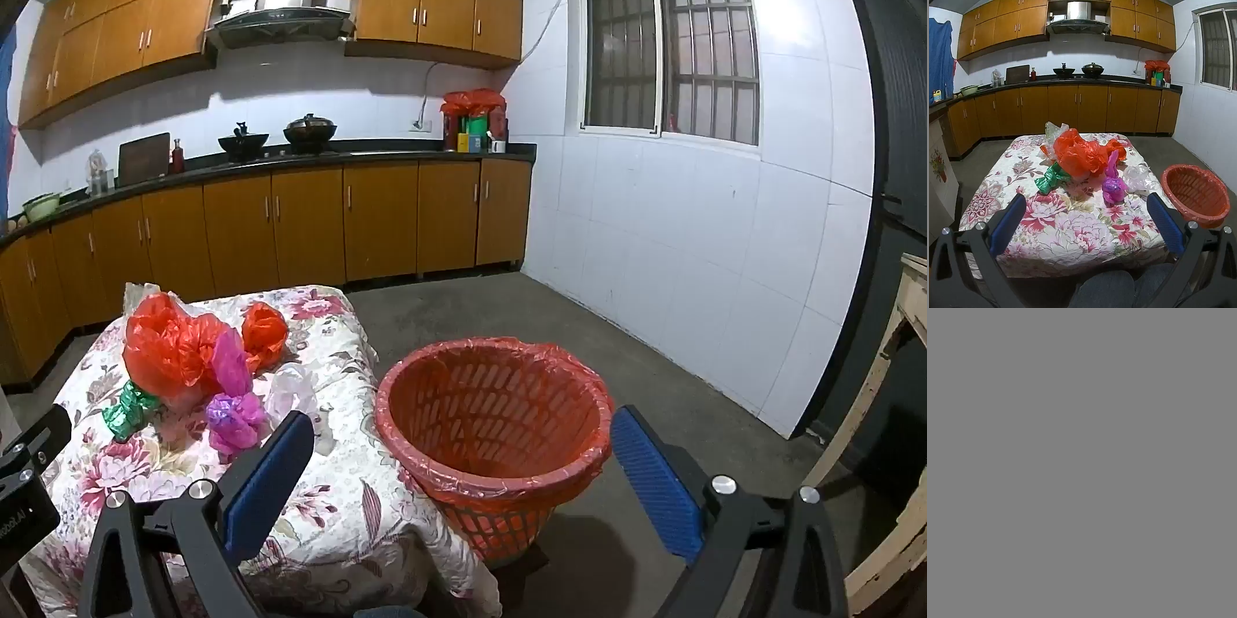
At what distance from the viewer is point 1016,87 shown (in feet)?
5.230

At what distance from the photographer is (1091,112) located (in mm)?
1835

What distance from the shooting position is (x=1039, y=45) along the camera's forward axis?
1.779m

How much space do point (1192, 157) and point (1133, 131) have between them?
94.5 centimetres

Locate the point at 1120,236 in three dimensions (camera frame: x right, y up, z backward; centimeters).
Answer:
(7.4, -16.7, -25.2)

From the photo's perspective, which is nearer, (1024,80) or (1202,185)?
(1202,185)

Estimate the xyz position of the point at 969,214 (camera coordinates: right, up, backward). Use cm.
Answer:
(-29.6, -15.4, -26.8)

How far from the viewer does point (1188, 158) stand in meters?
1.500

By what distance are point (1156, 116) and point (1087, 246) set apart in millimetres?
2115

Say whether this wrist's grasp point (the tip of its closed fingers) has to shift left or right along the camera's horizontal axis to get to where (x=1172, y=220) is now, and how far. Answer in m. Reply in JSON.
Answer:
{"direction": "right", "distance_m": 0.051}

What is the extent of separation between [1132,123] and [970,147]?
2.318 m

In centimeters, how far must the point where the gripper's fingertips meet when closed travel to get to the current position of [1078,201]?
22.7

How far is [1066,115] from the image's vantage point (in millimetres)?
1829

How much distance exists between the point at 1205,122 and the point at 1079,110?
167.5 centimetres

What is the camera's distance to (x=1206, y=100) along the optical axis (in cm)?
124.6

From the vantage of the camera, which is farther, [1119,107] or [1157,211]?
[1119,107]

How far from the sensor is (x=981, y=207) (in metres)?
0.294

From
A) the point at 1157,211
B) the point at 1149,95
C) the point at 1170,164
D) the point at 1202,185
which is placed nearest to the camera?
the point at 1157,211

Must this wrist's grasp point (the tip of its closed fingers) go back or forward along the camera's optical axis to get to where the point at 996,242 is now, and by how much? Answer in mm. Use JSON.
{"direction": "back", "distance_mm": 72}

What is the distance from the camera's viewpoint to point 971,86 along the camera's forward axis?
1.677 meters

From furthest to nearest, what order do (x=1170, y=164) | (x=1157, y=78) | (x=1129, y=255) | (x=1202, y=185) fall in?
(x=1157, y=78), (x=1170, y=164), (x=1202, y=185), (x=1129, y=255)

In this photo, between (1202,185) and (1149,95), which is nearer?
(1202,185)

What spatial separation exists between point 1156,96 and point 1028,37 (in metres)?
2.024

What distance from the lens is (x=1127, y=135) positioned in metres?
2.059

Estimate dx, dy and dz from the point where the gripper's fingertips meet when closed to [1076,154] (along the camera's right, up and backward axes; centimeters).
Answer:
(-1.9, 3.5, -18.5)

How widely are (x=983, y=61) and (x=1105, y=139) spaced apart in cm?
270.5

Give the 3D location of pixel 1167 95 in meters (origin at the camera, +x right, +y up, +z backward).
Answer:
(1.225, 0.859, -1.746)
